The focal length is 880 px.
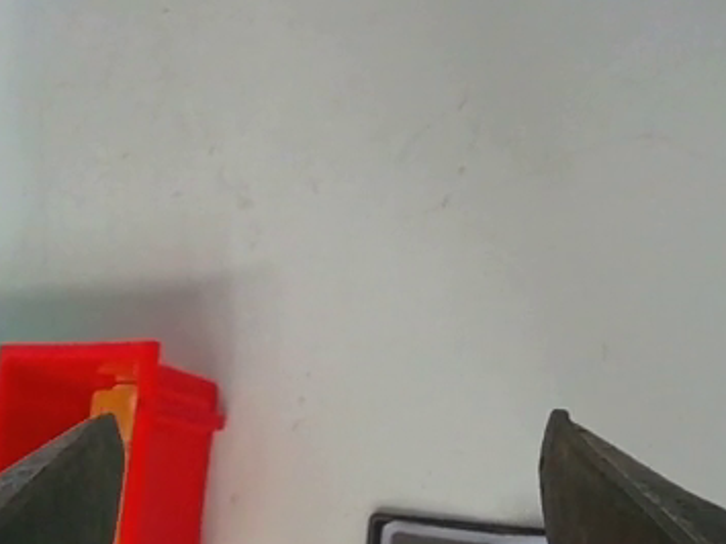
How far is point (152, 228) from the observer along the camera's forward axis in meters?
0.603

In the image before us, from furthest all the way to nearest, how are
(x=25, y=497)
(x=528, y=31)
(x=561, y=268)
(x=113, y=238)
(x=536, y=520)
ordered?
(x=113, y=238), (x=528, y=31), (x=561, y=268), (x=536, y=520), (x=25, y=497)

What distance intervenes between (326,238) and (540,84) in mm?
153

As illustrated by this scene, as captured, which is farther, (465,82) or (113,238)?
(113,238)

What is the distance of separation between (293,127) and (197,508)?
0.247 m

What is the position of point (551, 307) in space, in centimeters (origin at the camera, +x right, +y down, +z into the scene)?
(9.9, 2.0, 46.9)

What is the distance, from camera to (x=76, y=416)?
561mm

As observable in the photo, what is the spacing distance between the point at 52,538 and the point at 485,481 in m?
0.367

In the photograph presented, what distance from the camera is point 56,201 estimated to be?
65.1cm

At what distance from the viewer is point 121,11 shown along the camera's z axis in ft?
2.236

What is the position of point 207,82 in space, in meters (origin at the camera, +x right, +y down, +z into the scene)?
(-0.109, -0.130, 0.622)

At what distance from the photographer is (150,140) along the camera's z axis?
2.064ft

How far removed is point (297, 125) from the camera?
1.893 ft

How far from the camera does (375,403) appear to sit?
0.494m

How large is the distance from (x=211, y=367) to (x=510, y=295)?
192 mm

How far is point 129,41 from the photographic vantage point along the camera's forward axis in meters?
0.667

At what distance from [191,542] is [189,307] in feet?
0.497

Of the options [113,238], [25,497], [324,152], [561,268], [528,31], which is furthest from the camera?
[113,238]

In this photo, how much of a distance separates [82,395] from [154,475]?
0.121m

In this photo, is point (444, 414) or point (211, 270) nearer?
point (444, 414)

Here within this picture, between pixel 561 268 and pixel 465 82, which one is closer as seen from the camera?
pixel 561 268

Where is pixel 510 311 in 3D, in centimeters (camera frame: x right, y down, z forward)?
(7.9, 2.2, 47.8)

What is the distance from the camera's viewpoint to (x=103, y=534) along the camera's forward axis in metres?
0.135
